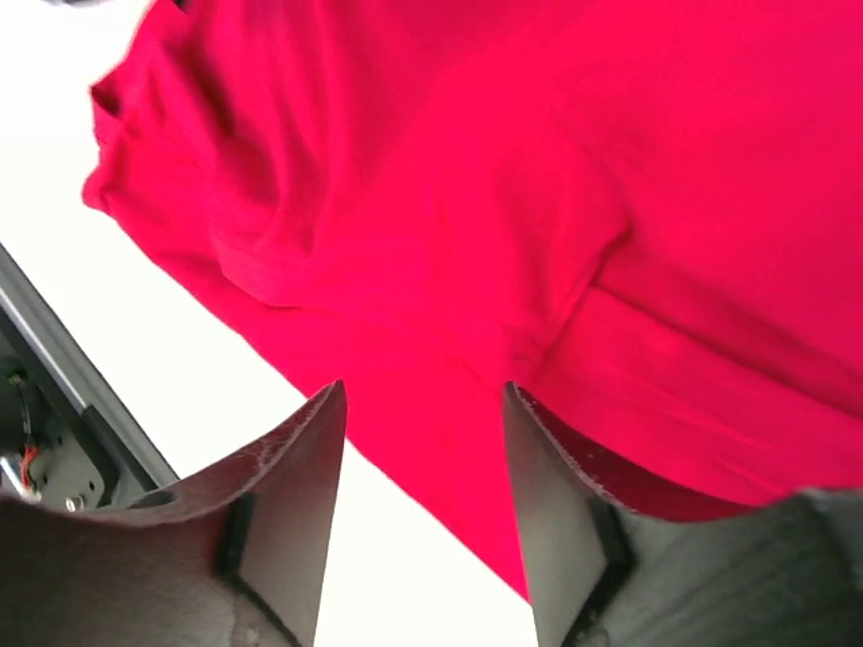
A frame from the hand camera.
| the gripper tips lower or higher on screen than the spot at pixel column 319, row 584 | higher |
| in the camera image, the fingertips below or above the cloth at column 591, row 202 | below |
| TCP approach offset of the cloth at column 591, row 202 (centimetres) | 6 |
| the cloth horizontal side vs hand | right |
